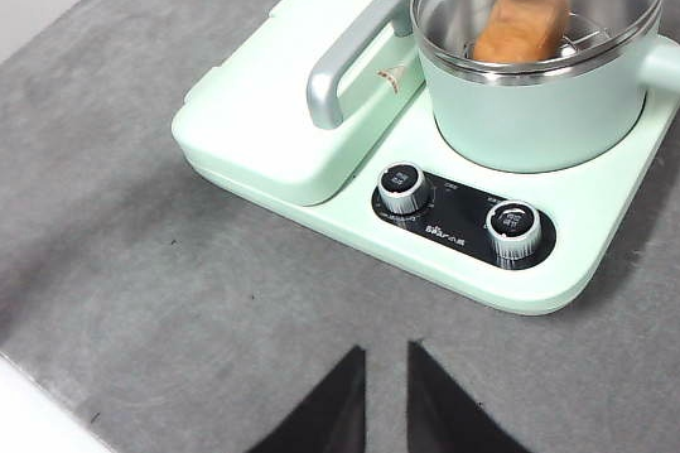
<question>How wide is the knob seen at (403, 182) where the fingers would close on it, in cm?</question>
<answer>Approximately 3.3 centimetres</answer>
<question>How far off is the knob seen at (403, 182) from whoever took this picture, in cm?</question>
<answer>Approximately 38.9 centimetres</answer>
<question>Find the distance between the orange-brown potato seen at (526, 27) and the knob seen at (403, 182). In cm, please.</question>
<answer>Approximately 12.6 centimetres</answer>
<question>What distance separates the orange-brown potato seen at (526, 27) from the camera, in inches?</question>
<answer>Approximately 14.2 inches</answer>
